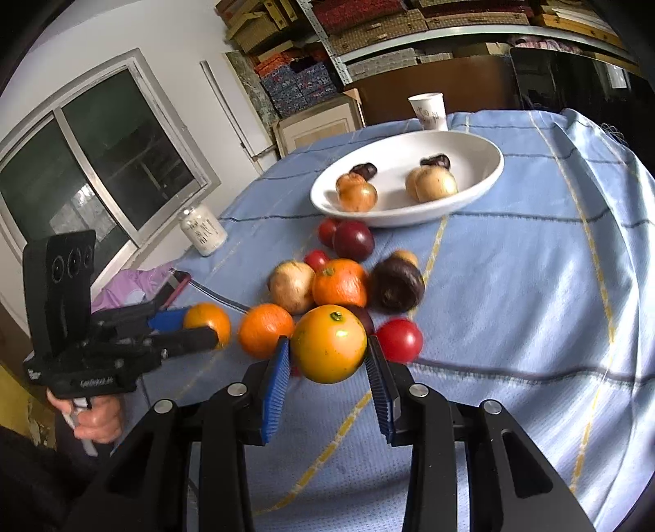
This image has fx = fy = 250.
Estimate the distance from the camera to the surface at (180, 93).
98.8 cm or so.
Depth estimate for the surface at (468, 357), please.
The camera is 13.8 cm from the surface at (468, 357).
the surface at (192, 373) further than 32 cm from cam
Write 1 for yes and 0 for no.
0
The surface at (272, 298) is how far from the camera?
21.2 cm or so.
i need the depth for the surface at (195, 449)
Close to 14.3 cm.
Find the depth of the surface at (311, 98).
Maybe 132.9 cm.
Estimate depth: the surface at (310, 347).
Looks like 10.6 cm.
